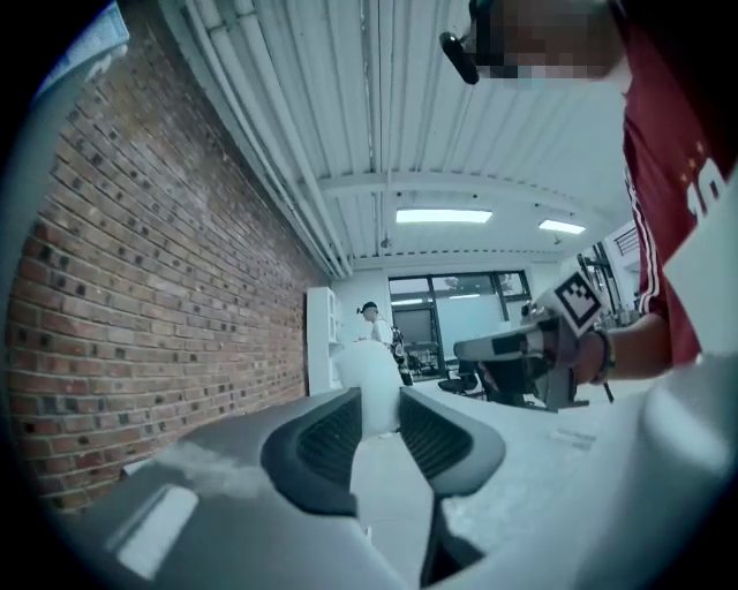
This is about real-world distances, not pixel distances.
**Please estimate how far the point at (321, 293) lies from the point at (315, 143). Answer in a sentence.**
They're about 1.54 metres apart.

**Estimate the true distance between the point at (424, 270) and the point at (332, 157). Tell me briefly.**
Around 2.56 metres, point to point.

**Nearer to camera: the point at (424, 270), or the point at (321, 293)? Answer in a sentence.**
The point at (321, 293) is nearer the lens.

